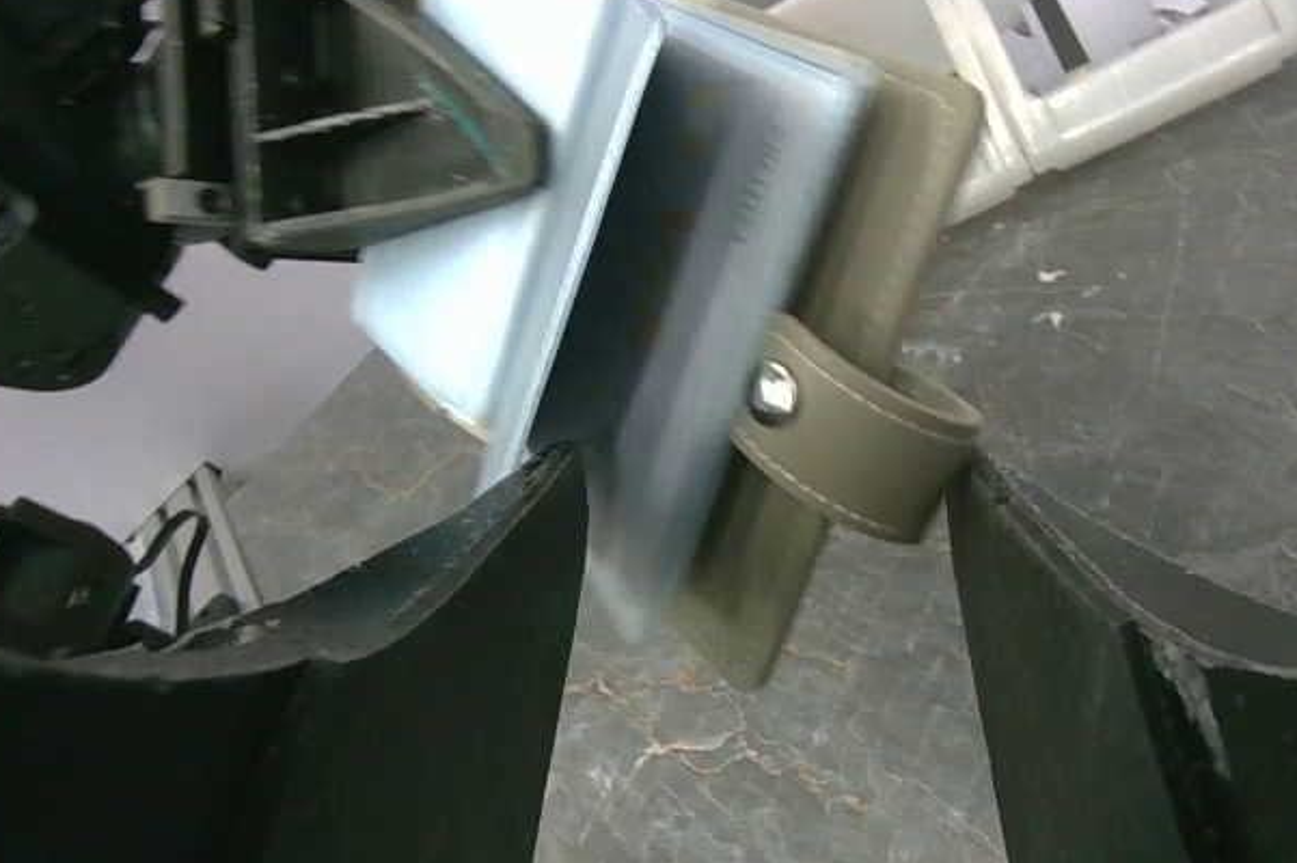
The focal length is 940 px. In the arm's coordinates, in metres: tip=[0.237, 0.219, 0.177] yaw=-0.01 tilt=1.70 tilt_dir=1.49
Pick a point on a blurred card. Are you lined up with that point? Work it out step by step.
Blurred card: at (698, 285)
Going straight down, the gripper lands at: (766, 457)
Error right in the picture ≈ 0.003 m
Error up in the picture ≈ 0.013 m
Picture right, in the arm's axes = (cos(yaw), sin(yaw)) = (cos(-0.01), sin(-0.01)) = (1.000, -0.010)
Picture up, in the arm's axes = (-sin(yaw), cos(yaw)) = (0.010, 1.000)
Move = error right × picture right + error up × picture up = 0.003 × (1.000, -0.010) + 0.013 × (0.010, 1.000) = (0.003, 0.013) m
Goal = tip + move = (0.237, 0.219) + (0.003, 0.013) = (0.240, 0.232) m
Length of the move = √(0.003² + 0.013²) = 0.013 m
Lined up (within 0.02 m)? 0.013 < 0.02, so yes
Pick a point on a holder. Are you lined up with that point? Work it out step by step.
Holder: at (881, 244)
Going straight down, the gripper lands at: (766, 457)
Error right in the picture ≈ 0.032 m
Error up in the picture ≈ 0.005 m
Picture right, in the arm's axes = (cos(yaw), sin(yaw)) = (cos(-0.01), sin(-0.01)) = (1.000, -0.010)
Picture up, in the arm's axes = (-sin(yaw), cos(yaw)) = (0.010, 1.000)
Move = error right × picture right + error up × picture up = 0.032 × (1.000, -0.010) + 0.005 × (0.010, 1.000) = (0.032, 0.005) m
Goal = tip + move = (0.237, 0.219) + (0.032, 0.005) = (0.269, 0.224) m
Length of the move = √(0.032² + 0.005²) = 0.032 m
Lined up (within 0.02 m)? 0.032 ≥ 0.02, so no
